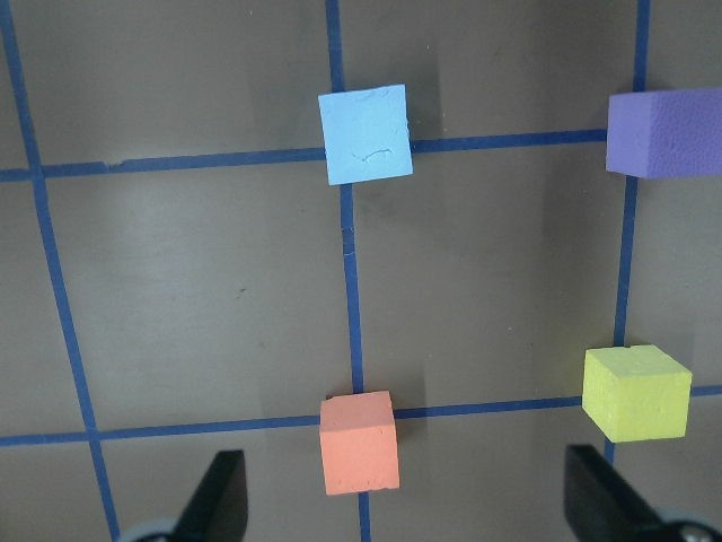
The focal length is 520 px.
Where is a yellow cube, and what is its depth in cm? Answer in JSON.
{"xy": [635, 395], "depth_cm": 41.7}
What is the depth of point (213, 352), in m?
0.46
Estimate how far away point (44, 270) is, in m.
0.43
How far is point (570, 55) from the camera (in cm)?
40.3
